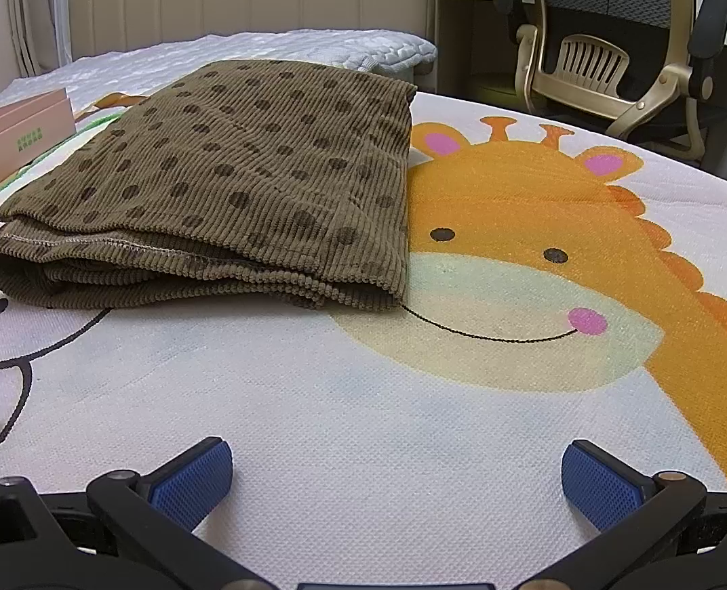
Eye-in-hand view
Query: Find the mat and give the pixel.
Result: <457, 409>
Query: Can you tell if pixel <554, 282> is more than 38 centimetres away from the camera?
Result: No
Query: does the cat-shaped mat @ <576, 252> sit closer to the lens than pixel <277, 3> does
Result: No cat-shaped mat in view
